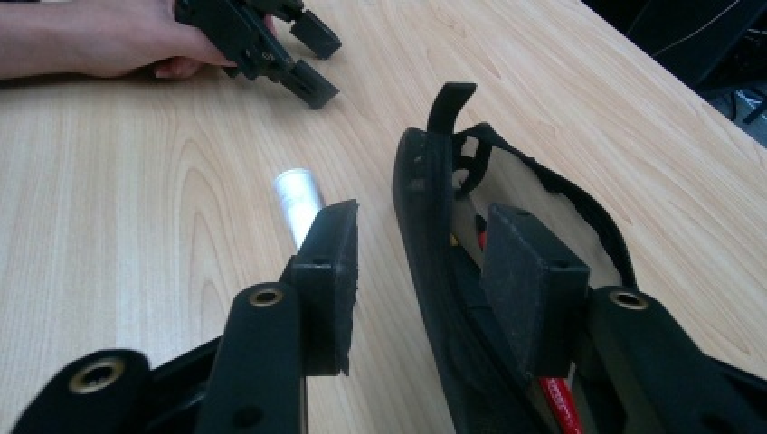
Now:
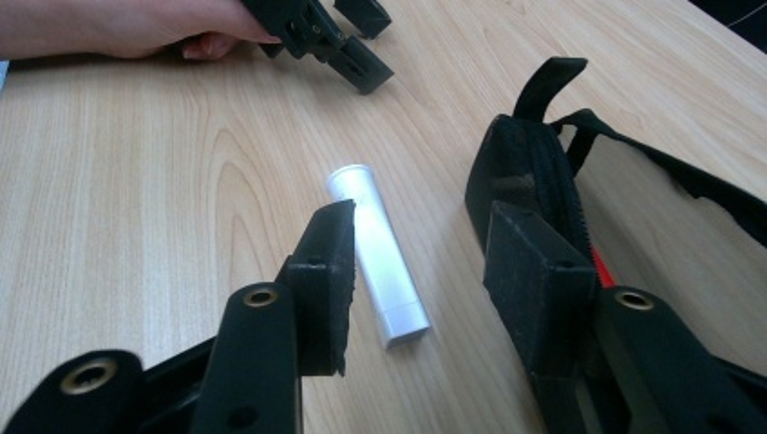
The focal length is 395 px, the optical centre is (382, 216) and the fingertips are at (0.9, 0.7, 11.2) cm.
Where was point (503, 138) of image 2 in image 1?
[413, 148]
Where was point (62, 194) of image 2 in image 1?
[46, 195]
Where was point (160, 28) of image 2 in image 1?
[133, 53]
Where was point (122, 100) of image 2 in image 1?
[100, 114]
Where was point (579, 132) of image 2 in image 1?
[481, 143]
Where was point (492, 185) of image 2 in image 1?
[404, 185]
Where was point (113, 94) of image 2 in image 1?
[92, 109]
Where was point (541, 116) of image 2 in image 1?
[451, 129]
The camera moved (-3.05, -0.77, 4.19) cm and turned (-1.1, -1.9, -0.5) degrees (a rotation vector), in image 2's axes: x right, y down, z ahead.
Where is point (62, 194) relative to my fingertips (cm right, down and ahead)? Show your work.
In image 1: (46, 195)
Lens distortion: small
Corrected for the turn = (46, 195) rotated by (1.1, 1.9, 0.5) degrees = (68, 185)
Shift in y = 185 - 194 = -9 px, too small to triangulate
Depth by eye: about 20.7 cm
Right of the camera: about -17.0 cm
Down from the camera: about -1.2 cm
From the fingertips = (right, down, depth) - fingertips = (-17.0, -1.2, 20.7) - (0.9, 0.7, 11.2) = (-17.9, -1.9, 9.5) cm
Would closing now pinch that exact spot? no
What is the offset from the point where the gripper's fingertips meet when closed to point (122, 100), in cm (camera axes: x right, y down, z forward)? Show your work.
In image 1: (100, 114)
Lens distortion: small
Corrected for the turn = (100, 114) rotated by (1.1, 1.9, 0.5) degrees = (119, 106)
Shift in y = 106 - 100 = 6 px, too small to triangulate
Depth by eye: about 25.0 cm
Right of the camera: about -16.7 cm
Down from the camera: about -7.4 cm
From the fingertips = (right, down, depth) - fingertips = (-16.7, -7.4, 25.0) - (0.9, 0.7, 11.2) = (-17.6, -8.1, 13.8) cm
Would closing now pinch that exact spot? no
